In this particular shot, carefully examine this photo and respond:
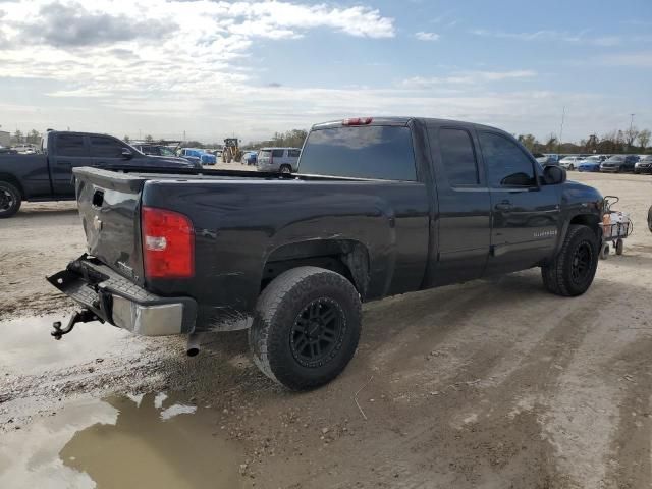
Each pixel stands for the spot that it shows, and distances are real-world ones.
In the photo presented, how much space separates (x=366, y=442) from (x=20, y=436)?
2.00 m

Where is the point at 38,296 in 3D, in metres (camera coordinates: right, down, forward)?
(-3.03, 0.55, 5.46)

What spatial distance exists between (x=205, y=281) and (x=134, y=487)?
1113mm

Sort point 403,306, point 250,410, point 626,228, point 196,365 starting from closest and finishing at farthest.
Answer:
point 250,410, point 196,365, point 403,306, point 626,228

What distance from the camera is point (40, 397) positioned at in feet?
11.3

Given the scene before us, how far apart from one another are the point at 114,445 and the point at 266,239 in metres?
1.47

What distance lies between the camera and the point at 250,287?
3199mm

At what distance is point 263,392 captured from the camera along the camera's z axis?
354cm

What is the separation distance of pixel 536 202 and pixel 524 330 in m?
1.31

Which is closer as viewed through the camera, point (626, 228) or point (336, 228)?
point (336, 228)

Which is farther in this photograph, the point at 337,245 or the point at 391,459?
the point at 337,245

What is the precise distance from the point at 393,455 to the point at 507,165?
322 centimetres

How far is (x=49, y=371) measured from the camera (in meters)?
3.82

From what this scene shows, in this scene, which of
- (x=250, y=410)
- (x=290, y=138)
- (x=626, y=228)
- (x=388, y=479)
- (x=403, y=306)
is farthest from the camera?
(x=290, y=138)

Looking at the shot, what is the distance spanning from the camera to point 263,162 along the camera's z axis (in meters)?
28.9

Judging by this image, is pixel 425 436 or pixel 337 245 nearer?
pixel 425 436

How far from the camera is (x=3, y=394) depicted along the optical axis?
345 centimetres

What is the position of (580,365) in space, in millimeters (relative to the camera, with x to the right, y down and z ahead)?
(1986, 943, 4047)

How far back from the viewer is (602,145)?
6800 centimetres

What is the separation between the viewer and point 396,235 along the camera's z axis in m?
3.90

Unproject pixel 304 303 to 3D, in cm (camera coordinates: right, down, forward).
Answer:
(-14, 37, 330)

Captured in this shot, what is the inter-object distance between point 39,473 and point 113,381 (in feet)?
3.37

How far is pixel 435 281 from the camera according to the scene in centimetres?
436
